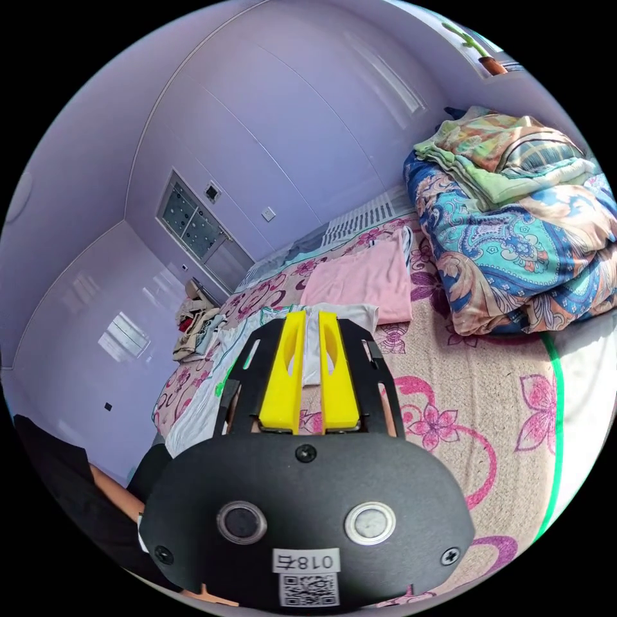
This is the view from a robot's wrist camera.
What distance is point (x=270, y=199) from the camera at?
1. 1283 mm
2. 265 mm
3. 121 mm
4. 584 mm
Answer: 1
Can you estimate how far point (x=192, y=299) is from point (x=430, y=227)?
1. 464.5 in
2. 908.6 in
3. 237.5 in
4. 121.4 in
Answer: 4
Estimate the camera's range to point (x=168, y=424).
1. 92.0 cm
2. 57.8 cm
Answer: 2
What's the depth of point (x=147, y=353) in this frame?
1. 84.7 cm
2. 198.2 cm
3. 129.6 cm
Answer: 2
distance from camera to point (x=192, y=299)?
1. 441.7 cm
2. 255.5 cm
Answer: 2
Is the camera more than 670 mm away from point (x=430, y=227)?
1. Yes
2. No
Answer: 2
